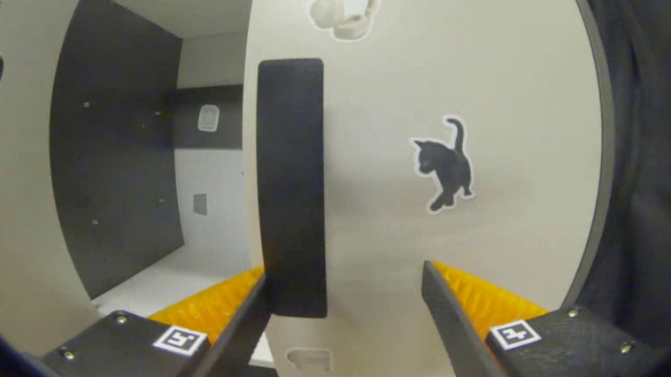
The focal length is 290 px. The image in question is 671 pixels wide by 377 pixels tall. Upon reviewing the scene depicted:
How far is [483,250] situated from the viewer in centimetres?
16.0

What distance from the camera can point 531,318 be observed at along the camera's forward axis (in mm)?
73

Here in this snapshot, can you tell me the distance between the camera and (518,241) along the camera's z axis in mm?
159

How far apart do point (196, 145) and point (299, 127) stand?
397mm

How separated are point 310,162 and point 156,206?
0.39m

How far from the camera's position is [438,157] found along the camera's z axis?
14.8 cm

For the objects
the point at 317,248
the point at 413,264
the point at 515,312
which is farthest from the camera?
the point at 413,264

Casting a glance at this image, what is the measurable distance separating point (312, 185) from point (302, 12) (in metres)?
0.11

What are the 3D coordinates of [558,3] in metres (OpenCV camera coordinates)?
(0.177, -0.156, 0.119)

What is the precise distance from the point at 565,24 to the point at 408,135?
0.17m

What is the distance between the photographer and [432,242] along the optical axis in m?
0.16

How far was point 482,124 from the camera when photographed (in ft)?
0.47

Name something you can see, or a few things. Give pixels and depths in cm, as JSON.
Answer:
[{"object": "flat black door handle", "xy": [290, 180], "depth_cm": 12.3}]

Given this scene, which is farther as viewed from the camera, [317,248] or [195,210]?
[195,210]

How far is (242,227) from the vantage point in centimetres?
46.4

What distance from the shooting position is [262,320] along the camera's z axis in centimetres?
12.2

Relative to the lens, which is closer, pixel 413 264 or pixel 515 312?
pixel 515 312

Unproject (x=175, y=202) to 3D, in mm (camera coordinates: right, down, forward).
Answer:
(-283, 37, 446)
